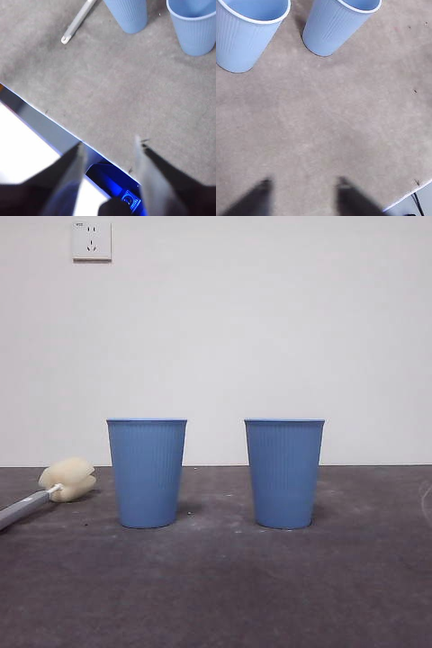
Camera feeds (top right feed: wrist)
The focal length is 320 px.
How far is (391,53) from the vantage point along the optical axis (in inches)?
22.19

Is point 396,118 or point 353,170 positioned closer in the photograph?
point 353,170

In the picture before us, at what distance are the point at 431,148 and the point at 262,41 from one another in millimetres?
299

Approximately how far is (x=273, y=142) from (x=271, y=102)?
5.7 centimetres

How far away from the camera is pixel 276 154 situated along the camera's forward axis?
379 millimetres

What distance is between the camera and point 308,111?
1.406 ft

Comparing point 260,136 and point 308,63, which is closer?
point 260,136

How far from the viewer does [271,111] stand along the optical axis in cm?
40.4

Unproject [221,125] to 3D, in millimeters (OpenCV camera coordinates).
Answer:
(-119, 20, 366)

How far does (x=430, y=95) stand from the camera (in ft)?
1.812

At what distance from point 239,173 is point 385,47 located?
1.121 feet

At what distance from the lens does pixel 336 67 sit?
491 millimetres

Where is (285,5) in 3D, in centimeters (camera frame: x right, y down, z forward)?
(-4.2, -11.2, 35.3)

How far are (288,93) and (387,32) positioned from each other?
25.1 centimetres

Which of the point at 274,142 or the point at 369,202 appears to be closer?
the point at 369,202

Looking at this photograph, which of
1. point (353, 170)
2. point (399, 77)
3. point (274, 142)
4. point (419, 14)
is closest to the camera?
point (274, 142)

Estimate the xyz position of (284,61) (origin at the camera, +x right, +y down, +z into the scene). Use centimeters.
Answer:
(-5.5, -6.5, 45.4)

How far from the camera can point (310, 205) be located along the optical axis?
36.7 centimetres

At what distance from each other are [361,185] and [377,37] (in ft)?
0.900

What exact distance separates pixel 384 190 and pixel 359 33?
0.269 meters

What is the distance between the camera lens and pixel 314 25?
447mm

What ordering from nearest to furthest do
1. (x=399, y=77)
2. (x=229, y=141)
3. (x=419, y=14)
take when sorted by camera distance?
1. (x=229, y=141)
2. (x=399, y=77)
3. (x=419, y=14)

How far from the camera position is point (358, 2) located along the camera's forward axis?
43.6 cm
